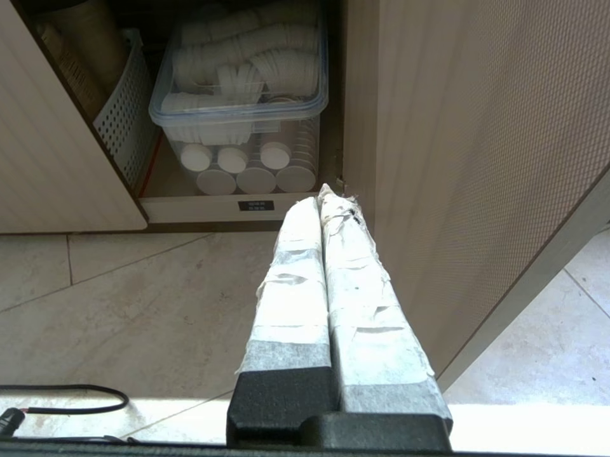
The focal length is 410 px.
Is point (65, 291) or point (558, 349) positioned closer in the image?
point (558, 349)

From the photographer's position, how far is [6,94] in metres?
0.566

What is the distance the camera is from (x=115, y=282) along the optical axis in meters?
0.839

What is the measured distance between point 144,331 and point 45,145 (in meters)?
0.375

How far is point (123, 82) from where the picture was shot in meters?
0.781

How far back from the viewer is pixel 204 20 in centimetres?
83.7

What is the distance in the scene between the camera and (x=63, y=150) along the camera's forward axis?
0.661 m

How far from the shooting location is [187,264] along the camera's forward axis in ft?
2.808

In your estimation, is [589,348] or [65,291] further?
[65,291]

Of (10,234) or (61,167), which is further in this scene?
(10,234)

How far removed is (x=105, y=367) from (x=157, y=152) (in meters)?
0.489

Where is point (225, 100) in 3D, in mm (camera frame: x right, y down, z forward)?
(-140, -224, 712)

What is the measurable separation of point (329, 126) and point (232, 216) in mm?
274

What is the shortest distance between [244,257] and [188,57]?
412 millimetres

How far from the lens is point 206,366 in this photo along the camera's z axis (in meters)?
0.728

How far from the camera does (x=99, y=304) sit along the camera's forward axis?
81.0 centimetres

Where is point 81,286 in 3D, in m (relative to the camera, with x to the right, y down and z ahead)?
(-0.471, 0.123, 0.836)

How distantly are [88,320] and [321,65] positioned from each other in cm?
66.5

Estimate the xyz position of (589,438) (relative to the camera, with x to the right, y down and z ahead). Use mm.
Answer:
(434, 322, 635)

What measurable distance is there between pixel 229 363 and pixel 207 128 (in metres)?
0.414

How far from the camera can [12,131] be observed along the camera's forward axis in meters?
0.626
